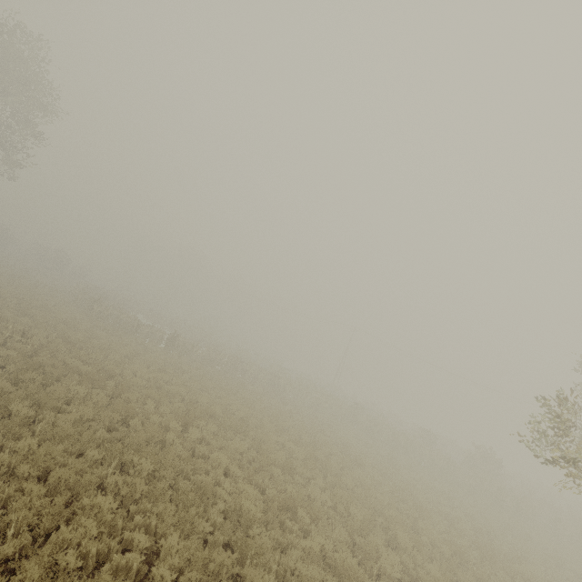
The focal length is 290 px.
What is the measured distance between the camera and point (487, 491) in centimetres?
2125

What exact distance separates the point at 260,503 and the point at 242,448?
2780 mm

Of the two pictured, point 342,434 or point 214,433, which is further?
point 342,434

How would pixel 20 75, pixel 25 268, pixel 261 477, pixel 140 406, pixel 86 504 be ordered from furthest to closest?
pixel 25 268
pixel 20 75
pixel 140 406
pixel 261 477
pixel 86 504

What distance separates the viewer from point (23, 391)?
9008 millimetres

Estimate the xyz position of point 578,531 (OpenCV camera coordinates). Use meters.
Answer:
(19.97, 16.69, 20.19)

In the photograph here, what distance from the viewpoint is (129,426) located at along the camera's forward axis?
10.3 metres

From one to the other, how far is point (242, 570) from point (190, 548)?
3.89 feet

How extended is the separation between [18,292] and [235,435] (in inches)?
800

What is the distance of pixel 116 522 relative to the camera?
19.5ft

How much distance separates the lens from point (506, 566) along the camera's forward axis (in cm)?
1198

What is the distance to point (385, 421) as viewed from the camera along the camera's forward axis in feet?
105

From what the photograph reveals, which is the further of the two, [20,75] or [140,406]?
[20,75]

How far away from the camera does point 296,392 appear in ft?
97.3

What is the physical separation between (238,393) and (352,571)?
14.4m

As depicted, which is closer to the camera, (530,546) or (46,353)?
(46,353)

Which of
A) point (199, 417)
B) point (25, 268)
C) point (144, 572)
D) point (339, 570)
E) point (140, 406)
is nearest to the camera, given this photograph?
point (144, 572)

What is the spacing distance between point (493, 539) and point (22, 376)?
21669 millimetres

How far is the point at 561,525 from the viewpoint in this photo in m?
20.8

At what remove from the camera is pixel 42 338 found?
13461 mm

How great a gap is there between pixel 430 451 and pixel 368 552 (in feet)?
63.7

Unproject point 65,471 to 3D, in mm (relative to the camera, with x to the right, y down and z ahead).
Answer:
(-4928, 3952, 6371)
